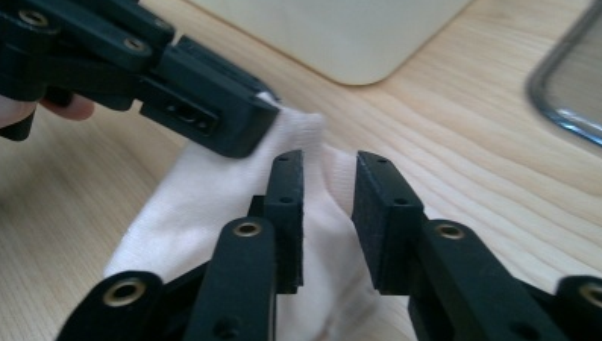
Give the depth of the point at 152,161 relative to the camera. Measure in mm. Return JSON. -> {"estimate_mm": 173}
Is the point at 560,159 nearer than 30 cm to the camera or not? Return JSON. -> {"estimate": true}
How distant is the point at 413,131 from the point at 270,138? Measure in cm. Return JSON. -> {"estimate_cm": 9.2}
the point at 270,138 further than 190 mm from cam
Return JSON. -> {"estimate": false}
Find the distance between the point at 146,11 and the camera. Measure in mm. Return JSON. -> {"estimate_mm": 114}
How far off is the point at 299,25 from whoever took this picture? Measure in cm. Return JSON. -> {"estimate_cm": 17.5}
